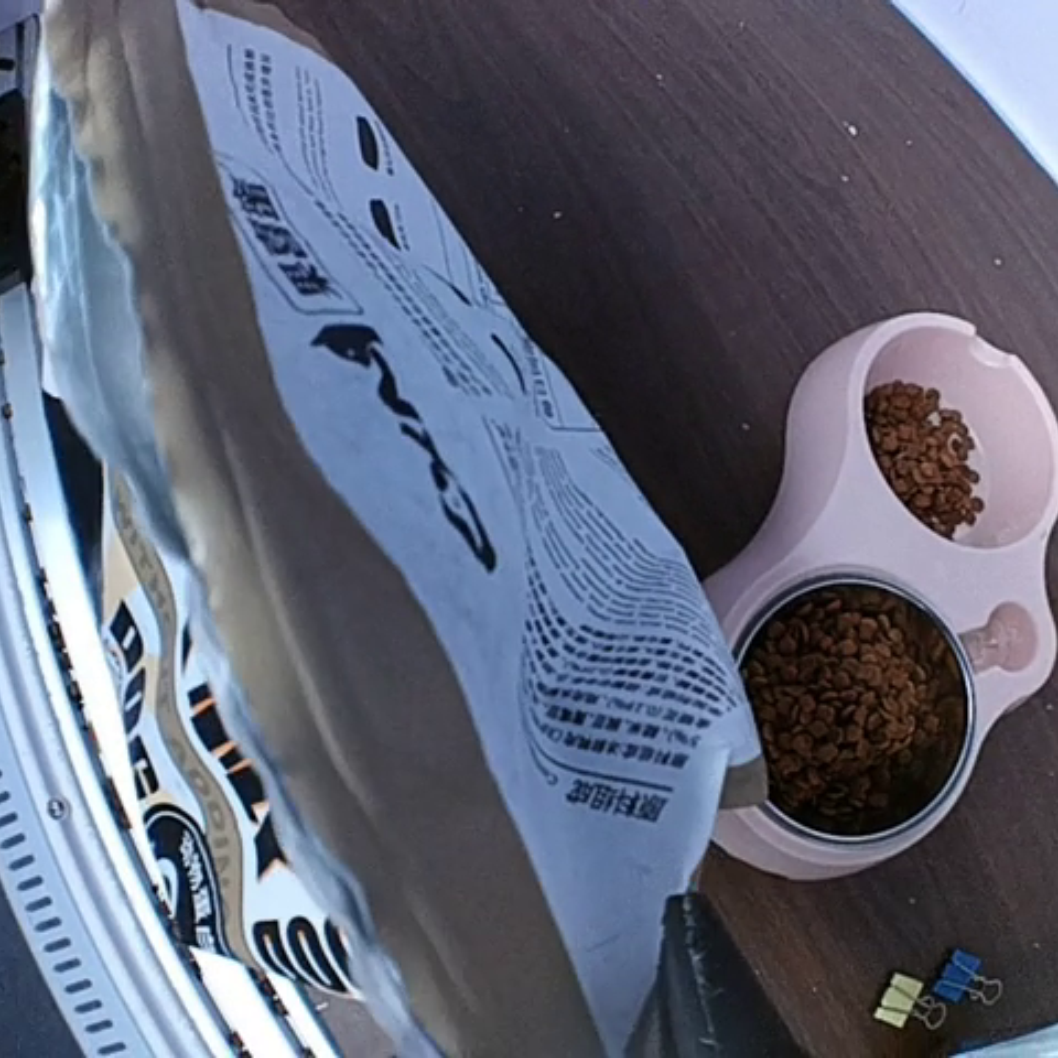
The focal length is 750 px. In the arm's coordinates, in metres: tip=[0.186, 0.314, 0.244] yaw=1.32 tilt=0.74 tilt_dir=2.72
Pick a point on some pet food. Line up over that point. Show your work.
Pet food: pixel (856, 708)
Going straight down, the gripper lands at: (518, 811)
Gap right in the image ≈ 0.138 m
Gap up in the image ≈ 0.039 m
Image right, in the arm's axes = (cos(yaw), sin(yaw)) = (cos(1.32), sin(1.32)) = (0.248, 0.969)
Image up, in the arm's axes = (-sin(yaw), cos(yaw)) = (-0.969, 0.248)
Move = gap right × image right + gap up × image up = 0.138 × (0.248, 0.969) + 0.039 × (-0.969, 0.248) = (-0.004, 0.143) m
Goal = tip + move = (0.186, 0.314) + (-0.004, 0.143) = (0.182, 0.457) m
Length of the move = √((-0.004)² + 0.143²) = 0.143 m
Lined up before moving (within 0.02 m)? 0.143 ≥ 0.02, so no
